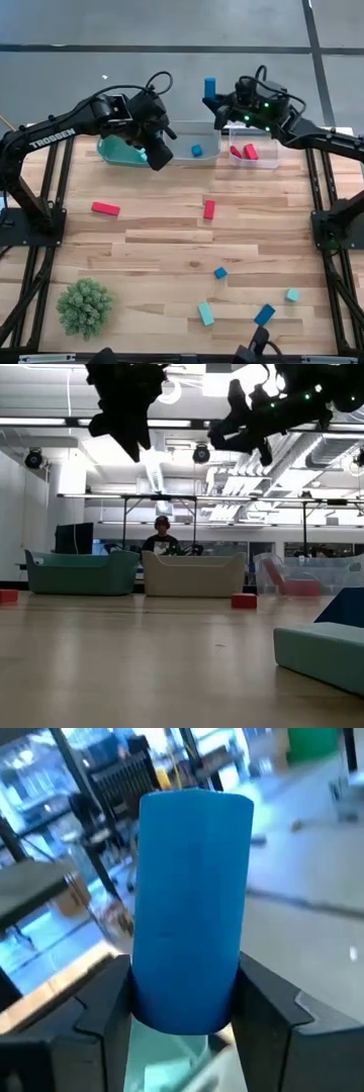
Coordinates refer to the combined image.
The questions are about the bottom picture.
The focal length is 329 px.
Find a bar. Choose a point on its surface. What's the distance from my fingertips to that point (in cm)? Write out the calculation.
Where the fingertips would meet: pixel (177, 966), depth ≈ 10.9 cm
Bar: pixel (192, 879), depth ≈ 8.0 cm
Ahead = object depth - fingertip depth = 8.0 - 10.9 = -2.9 cm
Right of the fingertips ≈ 0.1 cm
Down from the fingertips ≈ -2.6 cm
Total distance = √(ahead² + right² + down²) = √((-2.9)² + 0.1² + (-2.6)²) = 3.9 cm
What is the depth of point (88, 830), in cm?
262.2
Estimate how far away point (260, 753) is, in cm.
450.6
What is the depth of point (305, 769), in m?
4.764
